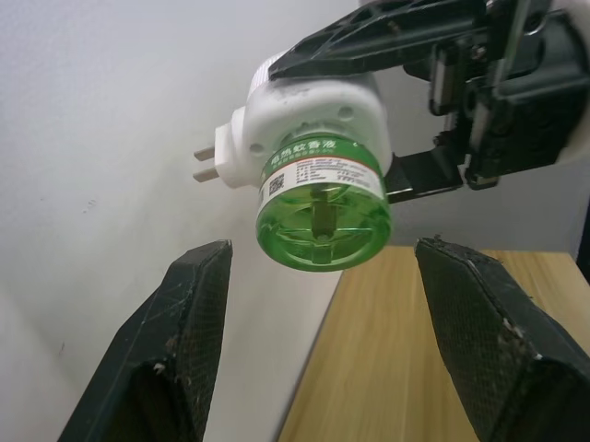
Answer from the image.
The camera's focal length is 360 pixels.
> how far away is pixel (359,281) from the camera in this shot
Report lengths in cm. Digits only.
51.2
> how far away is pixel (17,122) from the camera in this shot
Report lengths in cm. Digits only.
15.5
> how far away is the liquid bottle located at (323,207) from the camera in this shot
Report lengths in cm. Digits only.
10.5
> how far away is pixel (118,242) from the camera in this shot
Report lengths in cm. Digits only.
20.1
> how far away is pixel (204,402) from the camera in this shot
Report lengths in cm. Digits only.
7.0
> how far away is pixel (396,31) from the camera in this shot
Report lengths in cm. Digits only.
10.6
